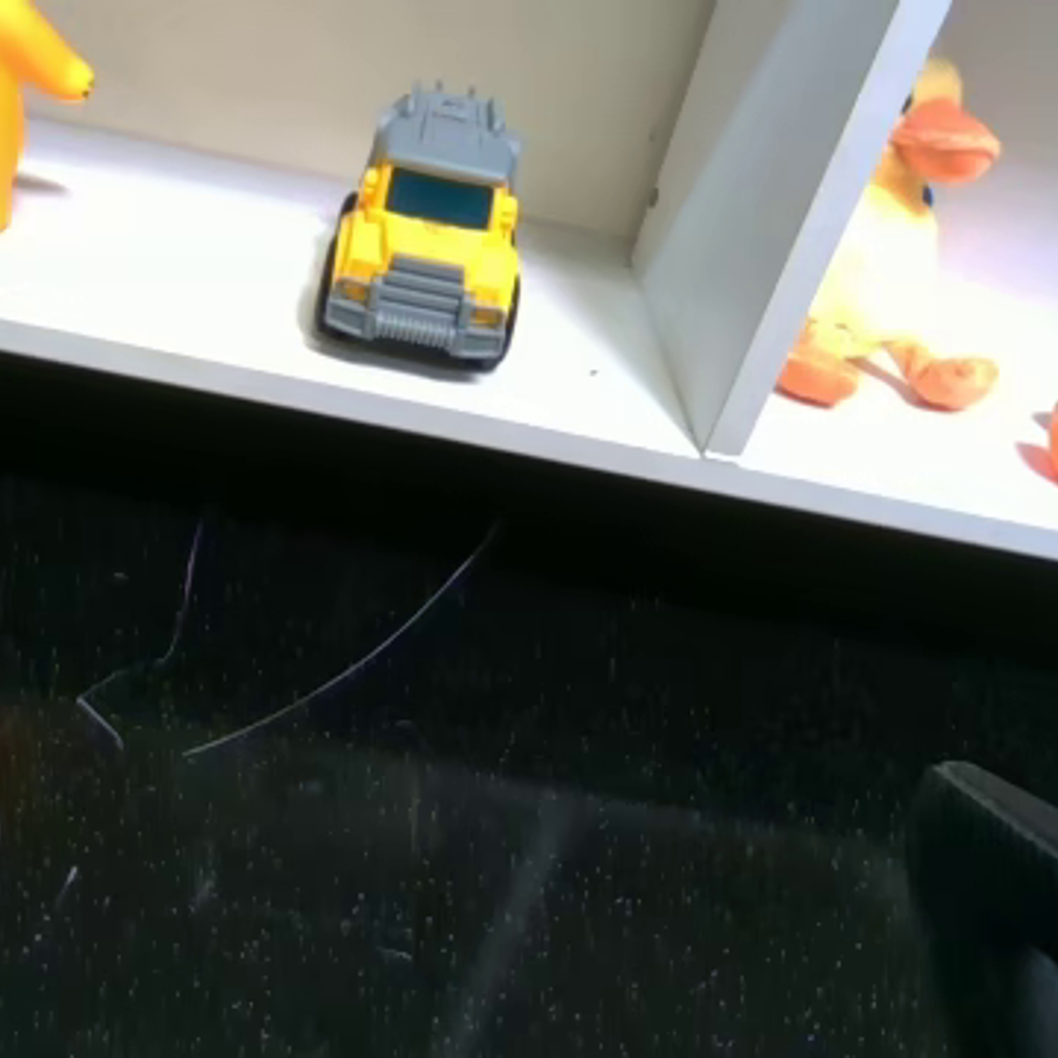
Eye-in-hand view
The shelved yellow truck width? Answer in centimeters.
5.2 cm

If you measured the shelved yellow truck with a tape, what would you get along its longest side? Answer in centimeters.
8.2 cm

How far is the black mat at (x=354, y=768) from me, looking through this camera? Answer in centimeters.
29.8 cm

